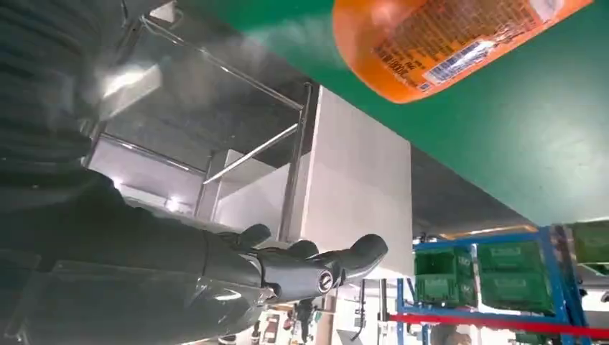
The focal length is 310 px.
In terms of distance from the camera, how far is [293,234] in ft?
3.326

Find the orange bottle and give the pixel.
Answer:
(445, 43)
